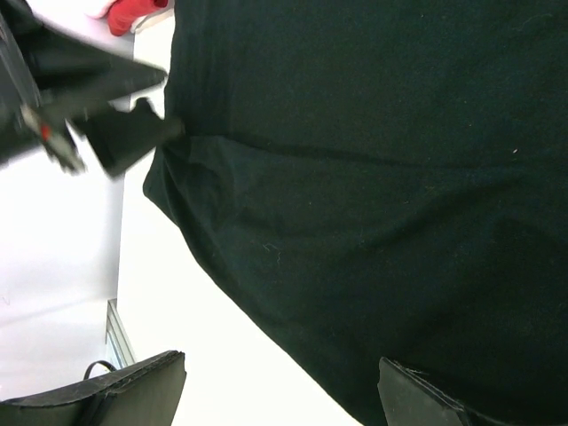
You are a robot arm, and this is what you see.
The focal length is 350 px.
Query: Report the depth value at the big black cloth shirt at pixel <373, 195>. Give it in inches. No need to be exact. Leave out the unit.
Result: 6
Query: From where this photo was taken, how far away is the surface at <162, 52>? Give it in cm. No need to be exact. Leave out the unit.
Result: 40
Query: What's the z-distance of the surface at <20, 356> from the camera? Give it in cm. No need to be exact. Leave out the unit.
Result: 59
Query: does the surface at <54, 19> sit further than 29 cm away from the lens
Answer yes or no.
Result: Yes.
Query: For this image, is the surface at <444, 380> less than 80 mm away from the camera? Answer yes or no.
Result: No.
